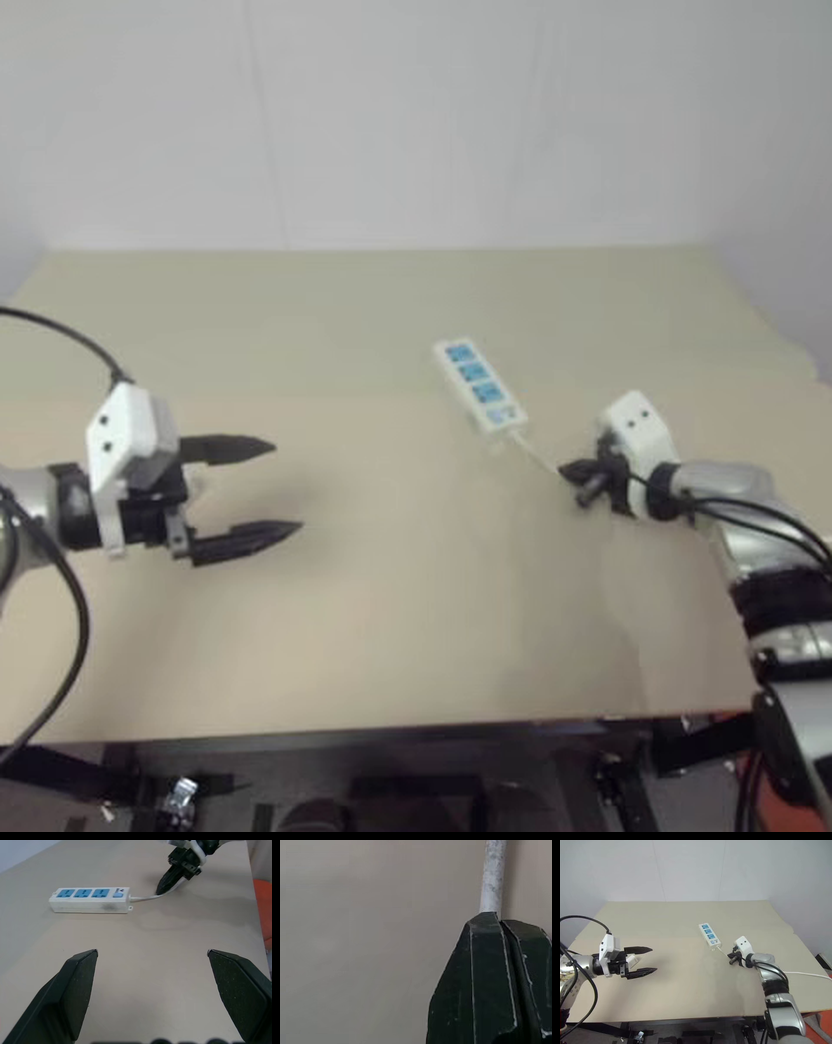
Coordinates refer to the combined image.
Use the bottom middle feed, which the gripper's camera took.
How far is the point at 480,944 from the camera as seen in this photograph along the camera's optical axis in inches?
2.87

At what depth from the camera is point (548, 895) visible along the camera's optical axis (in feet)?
0.397

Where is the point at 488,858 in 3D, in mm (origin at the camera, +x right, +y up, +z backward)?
(22, 26, -118)

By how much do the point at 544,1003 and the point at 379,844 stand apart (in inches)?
3.73

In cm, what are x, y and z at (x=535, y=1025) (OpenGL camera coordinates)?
(1.9, -1.3, -6.0)

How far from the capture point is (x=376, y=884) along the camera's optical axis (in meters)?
0.135

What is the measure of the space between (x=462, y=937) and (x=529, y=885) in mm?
55

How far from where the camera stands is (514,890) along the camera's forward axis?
122mm

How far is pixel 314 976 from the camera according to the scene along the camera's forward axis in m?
0.131

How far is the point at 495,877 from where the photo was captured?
0.115 metres

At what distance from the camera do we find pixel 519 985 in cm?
6.7

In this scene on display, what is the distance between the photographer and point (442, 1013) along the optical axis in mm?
64

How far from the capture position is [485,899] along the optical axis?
11.6 cm

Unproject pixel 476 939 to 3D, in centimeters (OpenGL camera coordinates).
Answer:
(1.2, 0.0, -7.4)
